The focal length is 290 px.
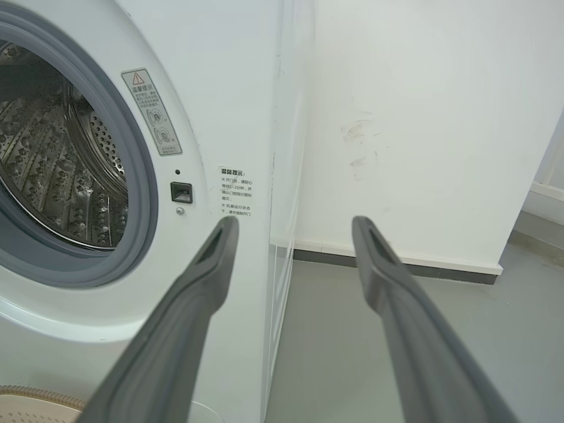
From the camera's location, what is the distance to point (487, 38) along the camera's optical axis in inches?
26.79

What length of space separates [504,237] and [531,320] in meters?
0.25

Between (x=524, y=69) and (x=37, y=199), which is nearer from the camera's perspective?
(x=37, y=199)

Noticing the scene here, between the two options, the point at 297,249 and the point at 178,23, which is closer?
the point at 178,23

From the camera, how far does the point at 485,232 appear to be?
879 millimetres

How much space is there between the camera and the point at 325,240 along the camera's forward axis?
100.2cm

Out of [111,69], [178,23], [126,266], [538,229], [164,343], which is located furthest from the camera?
[538,229]

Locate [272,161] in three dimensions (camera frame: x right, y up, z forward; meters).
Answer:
(-0.009, 0.046, 0.269)

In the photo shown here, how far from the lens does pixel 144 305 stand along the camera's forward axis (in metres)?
0.40

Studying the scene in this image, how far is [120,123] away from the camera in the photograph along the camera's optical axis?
0.953 ft

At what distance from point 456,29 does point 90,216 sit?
0.99m

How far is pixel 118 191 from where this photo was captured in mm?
738

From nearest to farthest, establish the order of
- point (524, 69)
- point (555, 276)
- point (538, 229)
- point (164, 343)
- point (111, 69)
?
point (164, 343)
point (111, 69)
point (524, 69)
point (555, 276)
point (538, 229)

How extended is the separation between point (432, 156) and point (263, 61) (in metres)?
0.75

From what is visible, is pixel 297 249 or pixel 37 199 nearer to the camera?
pixel 37 199

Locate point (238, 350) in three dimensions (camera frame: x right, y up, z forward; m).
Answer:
(-0.058, -0.184, 0.386)

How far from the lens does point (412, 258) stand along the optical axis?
0.95m

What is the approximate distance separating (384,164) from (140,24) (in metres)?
0.76

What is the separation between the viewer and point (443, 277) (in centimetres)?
96.3

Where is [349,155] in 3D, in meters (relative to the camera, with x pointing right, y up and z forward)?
(0.206, 0.169, 0.869)

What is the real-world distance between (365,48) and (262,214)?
2.200 feet

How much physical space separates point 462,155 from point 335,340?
62.6cm

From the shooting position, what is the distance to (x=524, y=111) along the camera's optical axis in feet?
2.40
